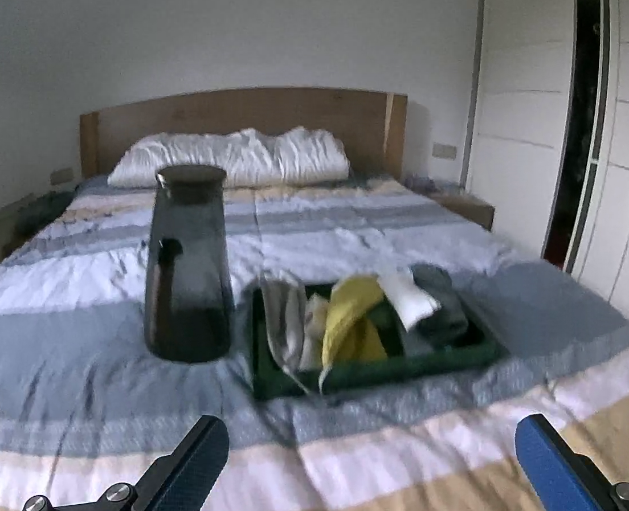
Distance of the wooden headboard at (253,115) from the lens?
about 178 centimeters
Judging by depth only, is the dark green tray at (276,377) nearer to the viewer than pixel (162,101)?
yes
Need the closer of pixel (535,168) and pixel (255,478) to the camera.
pixel (255,478)
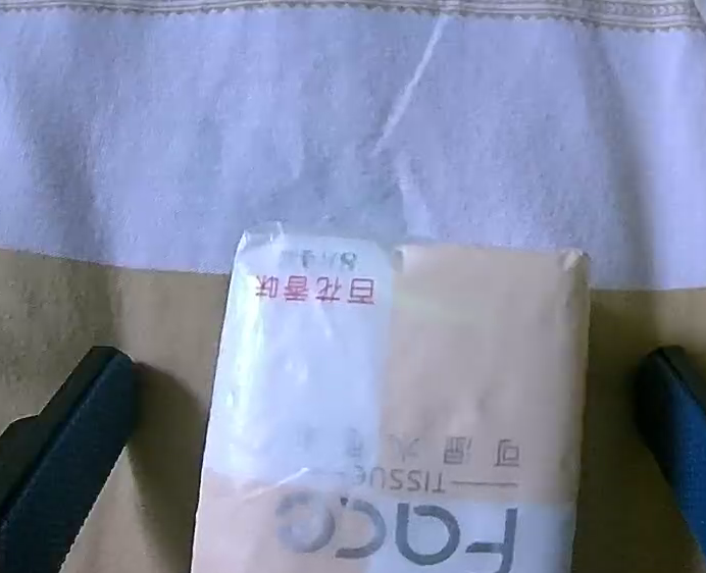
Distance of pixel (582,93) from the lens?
about 11 centimeters
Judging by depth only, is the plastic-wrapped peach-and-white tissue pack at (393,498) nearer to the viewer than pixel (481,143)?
yes
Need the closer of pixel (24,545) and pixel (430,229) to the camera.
pixel (24,545)
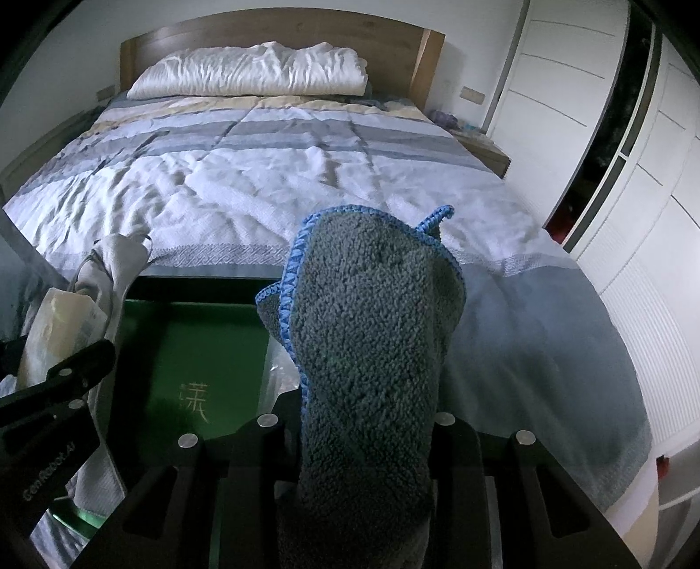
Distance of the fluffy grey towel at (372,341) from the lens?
about 7 centimeters
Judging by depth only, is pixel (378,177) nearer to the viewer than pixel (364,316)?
no
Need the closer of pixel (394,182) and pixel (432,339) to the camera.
pixel (432,339)
